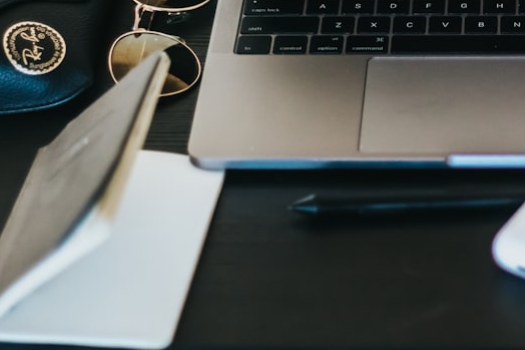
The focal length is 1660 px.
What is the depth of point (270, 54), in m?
0.867
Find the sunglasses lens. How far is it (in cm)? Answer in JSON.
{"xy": [154, 44], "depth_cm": 88.2}
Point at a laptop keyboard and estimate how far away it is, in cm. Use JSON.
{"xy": [500, 3], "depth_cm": 88.8}
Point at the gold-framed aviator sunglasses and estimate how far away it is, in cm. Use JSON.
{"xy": [168, 1], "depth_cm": 91.5}
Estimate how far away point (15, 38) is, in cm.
84.2
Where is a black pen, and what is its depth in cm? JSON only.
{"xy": [400, 202], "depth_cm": 79.4}
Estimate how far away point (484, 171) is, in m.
0.815
